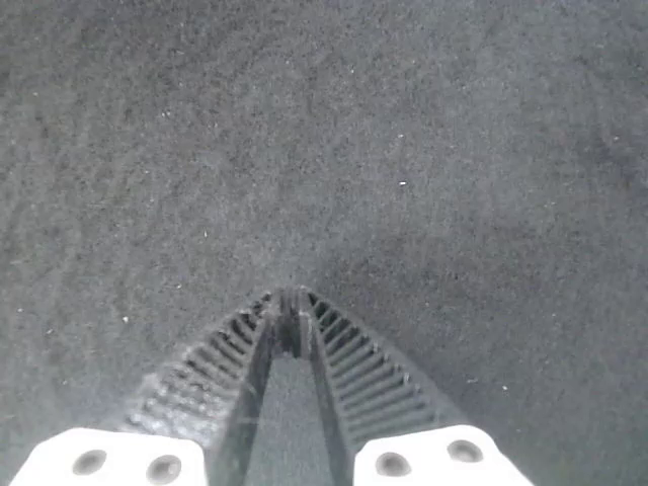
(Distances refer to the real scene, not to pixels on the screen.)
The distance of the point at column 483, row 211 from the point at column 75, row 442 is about 115mm.
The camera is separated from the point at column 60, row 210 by 147mm.
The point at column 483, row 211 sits 136mm from the camera.
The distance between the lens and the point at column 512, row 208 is 135mm.
